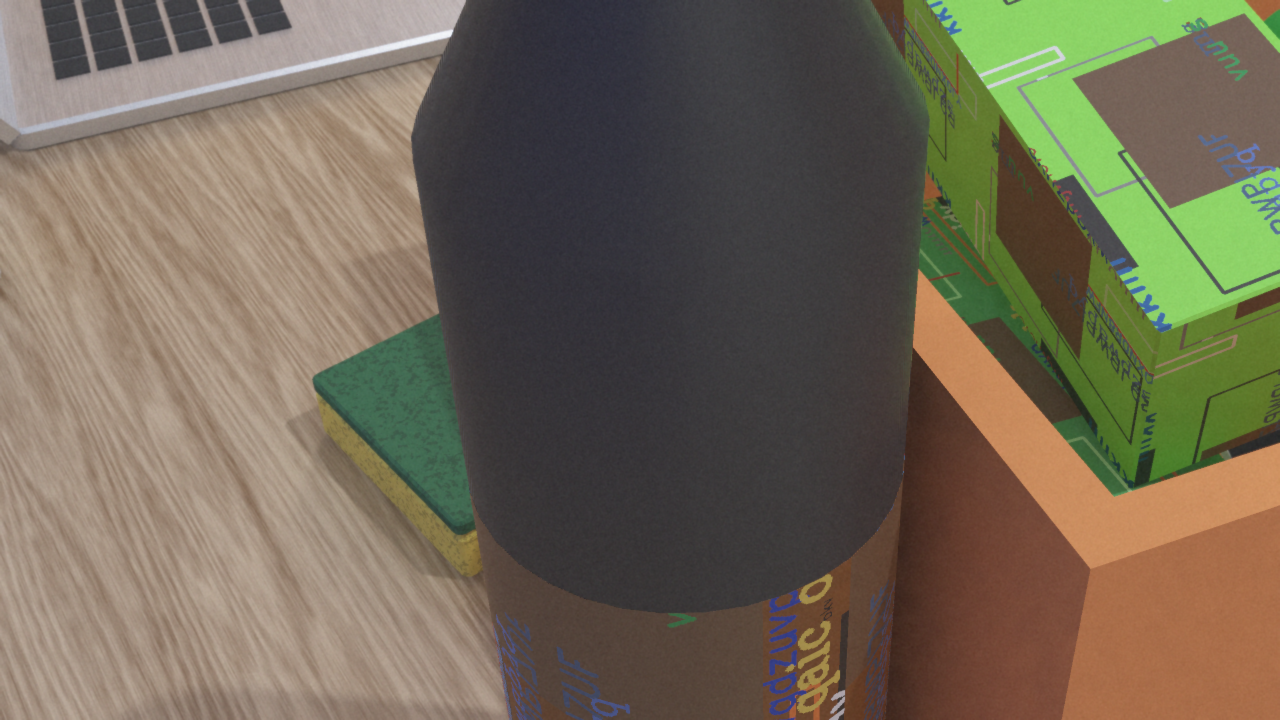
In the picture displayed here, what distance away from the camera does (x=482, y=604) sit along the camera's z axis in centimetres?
49.7

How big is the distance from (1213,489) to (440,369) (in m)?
0.311

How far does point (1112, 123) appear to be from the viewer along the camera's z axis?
394 millimetres

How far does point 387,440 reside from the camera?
51.8 centimetres

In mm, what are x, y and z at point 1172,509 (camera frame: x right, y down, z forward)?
(94, 26, 281)

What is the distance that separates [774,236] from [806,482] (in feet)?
0.177

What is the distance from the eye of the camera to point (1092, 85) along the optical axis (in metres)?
0.402

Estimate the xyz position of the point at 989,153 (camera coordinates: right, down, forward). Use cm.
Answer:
(9.3, -5.5, 42.4)

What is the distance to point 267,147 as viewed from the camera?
27.84 inches

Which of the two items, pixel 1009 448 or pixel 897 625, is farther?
pixel 897 625

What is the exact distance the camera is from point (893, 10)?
45.9cm

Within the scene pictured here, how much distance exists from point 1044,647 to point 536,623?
9.6 cm

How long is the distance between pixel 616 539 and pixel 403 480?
0.243 m

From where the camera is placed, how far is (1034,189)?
401mm

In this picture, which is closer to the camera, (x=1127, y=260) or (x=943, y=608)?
(x=943, y=608)

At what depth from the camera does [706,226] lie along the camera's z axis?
0.778ft

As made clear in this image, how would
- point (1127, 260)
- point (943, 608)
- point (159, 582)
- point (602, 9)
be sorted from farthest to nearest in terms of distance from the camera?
point (159, 582) → point (1127, 260) → point (943, 608) → point (602, 9)

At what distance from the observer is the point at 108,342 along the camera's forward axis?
607 mm

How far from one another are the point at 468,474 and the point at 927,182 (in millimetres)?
333

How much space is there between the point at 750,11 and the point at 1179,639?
14.7 cm

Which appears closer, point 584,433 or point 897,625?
point 584,433

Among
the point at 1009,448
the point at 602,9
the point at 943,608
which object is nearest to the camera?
the point at 602,9

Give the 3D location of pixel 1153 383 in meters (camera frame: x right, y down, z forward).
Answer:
(0.121, 0.006, 0.375)
